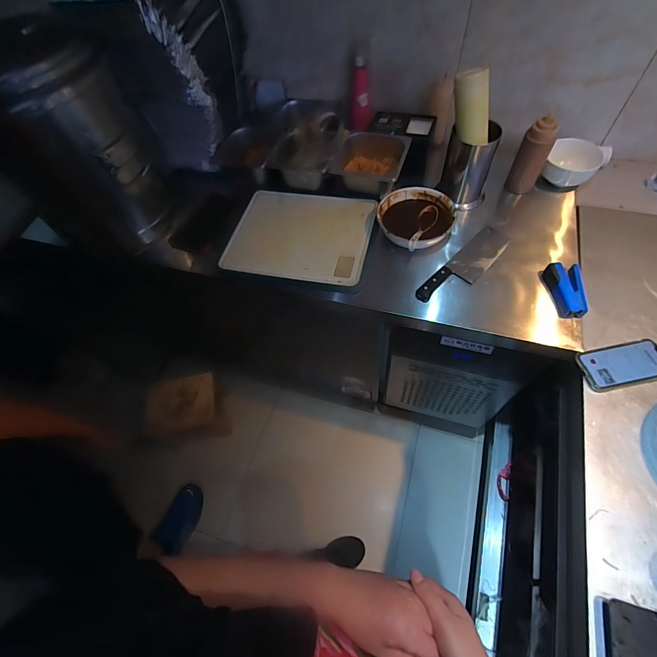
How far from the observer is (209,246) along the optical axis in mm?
884

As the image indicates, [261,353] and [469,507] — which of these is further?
[261,353]

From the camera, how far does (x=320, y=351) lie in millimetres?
1488

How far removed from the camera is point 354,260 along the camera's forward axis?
0.80 meters

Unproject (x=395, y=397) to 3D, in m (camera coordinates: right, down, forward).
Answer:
(0.226, 0.232, 1.177)

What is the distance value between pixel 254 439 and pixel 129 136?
1.12 metres

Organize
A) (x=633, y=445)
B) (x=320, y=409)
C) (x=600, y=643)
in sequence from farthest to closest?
(x=320, y=409) > (x=633, y=445) > (x=600, y=643)

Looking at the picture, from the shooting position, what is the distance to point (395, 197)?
2.784 feet

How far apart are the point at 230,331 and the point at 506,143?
48.77 inches

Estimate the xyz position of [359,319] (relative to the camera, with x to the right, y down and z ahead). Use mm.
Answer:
(128, -38, 1413)

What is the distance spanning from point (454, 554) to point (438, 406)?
505mm

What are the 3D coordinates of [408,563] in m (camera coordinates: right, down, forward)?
(0.270, 0.794, 1.173)

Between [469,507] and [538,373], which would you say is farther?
[469,507]

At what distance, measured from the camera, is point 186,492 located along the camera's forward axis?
1.29 meters

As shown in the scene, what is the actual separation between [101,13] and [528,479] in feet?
5.13

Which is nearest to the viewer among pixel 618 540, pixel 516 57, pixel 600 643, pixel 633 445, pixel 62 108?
pixel 600 643

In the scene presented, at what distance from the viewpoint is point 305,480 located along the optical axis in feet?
4.66

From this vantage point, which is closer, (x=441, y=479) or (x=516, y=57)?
(x=516, y=57)

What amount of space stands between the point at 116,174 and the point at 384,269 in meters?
0.65

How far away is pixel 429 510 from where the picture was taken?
1.24 meters

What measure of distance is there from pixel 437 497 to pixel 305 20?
1529 mm

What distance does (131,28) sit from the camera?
0.78 meters

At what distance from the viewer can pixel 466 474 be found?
128.0cm
